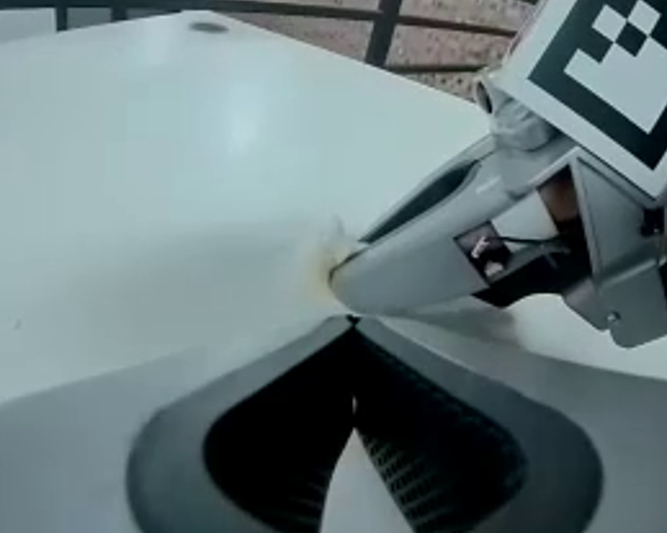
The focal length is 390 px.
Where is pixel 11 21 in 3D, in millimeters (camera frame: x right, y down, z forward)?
(-3828, -2464, 3181)

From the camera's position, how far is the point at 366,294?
0.610ft

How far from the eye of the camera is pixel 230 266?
218mm

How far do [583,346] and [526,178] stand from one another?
0.155 metres

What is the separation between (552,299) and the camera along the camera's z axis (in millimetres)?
246

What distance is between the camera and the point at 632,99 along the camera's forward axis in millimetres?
91

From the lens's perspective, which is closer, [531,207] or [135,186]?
[531,207]

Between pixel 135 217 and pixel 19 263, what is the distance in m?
0.070

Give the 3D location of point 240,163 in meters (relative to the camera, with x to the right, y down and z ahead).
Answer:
(-0.071, -0.075, 0.285)

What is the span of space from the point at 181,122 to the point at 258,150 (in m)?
0.076

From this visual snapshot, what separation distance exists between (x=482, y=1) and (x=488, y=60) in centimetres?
43.0

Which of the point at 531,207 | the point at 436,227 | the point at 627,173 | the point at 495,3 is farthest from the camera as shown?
the point at 495,3

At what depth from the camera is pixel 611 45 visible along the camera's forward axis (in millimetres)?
87

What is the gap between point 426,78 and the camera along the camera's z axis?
273.4 cm

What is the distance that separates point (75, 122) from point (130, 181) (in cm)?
9.7

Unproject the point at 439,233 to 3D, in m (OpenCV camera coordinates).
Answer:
(0.041, -0.012, 0.149)

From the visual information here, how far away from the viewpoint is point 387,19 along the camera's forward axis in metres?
0.978

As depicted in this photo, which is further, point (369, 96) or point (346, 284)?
point (369, 96)

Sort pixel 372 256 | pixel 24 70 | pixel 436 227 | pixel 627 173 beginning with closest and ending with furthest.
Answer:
pixel 627 173, pixel 436 227, pixel 372 256, pixel 24 70

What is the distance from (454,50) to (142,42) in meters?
2.678

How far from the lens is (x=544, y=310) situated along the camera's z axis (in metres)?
0.239

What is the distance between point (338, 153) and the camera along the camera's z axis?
12.86 inches

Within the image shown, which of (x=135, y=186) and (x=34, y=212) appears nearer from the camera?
(x=34, y=212)
